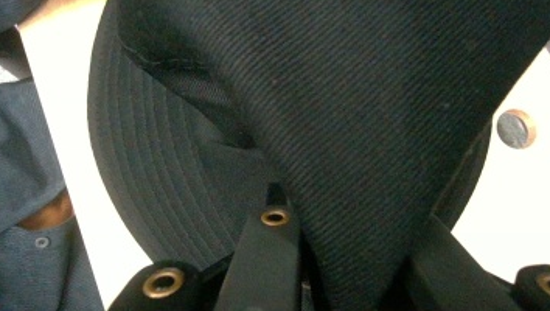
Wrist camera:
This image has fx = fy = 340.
Query: Check which of the surface at 482,210 and the surface at 285,262 is farther from the camera.
Result: The surface at 482,210.
Query: Give me the range from the camera to the surface at 546,277.
Result: 5.9cm.
Query: Find a round metal fitting. Give the pixel, then the depth in centimeters. (Use skip if it's out of view.)
Result: 518,128, 38.3cm
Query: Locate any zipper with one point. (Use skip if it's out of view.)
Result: skip
